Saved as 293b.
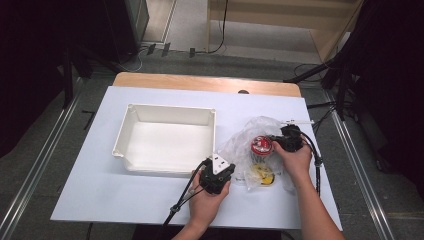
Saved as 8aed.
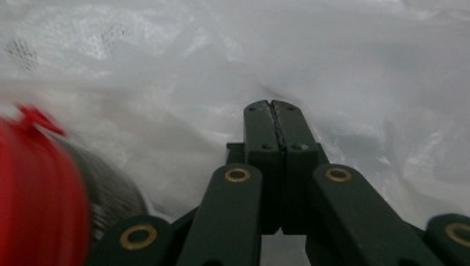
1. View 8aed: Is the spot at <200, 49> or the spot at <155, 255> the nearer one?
The spot at <155, 255>.
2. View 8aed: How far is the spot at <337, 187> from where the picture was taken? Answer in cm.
Approx. 6.6 cm.
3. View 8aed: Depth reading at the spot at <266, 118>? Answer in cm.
Approx. 9.4 cm.
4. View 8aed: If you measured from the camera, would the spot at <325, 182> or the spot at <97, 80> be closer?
The spot at <325, 182>.
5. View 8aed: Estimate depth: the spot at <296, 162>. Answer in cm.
Approx. 7.7 cm.
